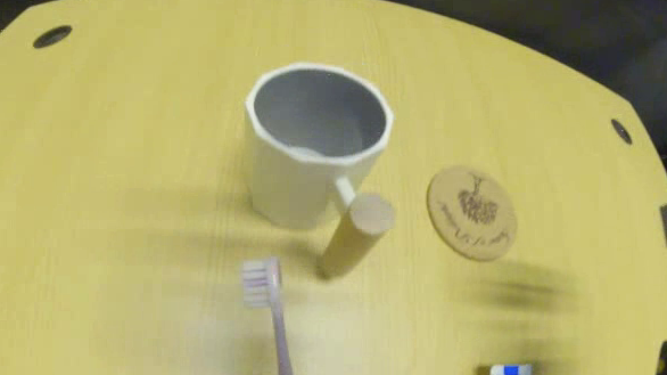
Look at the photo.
Input: Tell me how far into the scene the round coaster at (472, 212) sits, measured from the camera.
(A) 1523 millimeters (B) 696 millimeters (C) 318 millimeters
Output: C
Input: How far is the spot at (104, 298) from me, looking through this camera?
(A) 67 millimeters (B) 215 millimeters (C) 120 millimeters
Output: B
Input: Need the closer of the spot at (376, 239) and the spot at (98, 222) to the camera.
(A) the spot at (376, 239) (B) the spot at (98, 222)
Output: A
Input: Which would the camera see as farther away: the tabletop at (43, 279) or the spot at (231, 64)?
(A) the spot at (231, 64) (B) the tabletop at (43, 279)
Output: A
Input: Camera-to-cup at (314, 146) range?
(A) 65 millimeters (B) 31 millimeters (C) 295 millimeters (D) 139 millimeters
Output: C
Input: How far would I have to move to get from the spot at (346, 17) to the round coaster at (472, 212) in a straight line?
(A) 172 millimeters (B) 343 millimeters (C) 484 millimeters (D) 243 millimeters
Output: B
Input: Find the real distance, not the image one, between the cup at (314, 146) and the tabletop at (43, 279).
(A) 170 millimeters (B) 255 millimeters (C) 114 millimeters (D) 382 millimeters
Output: B
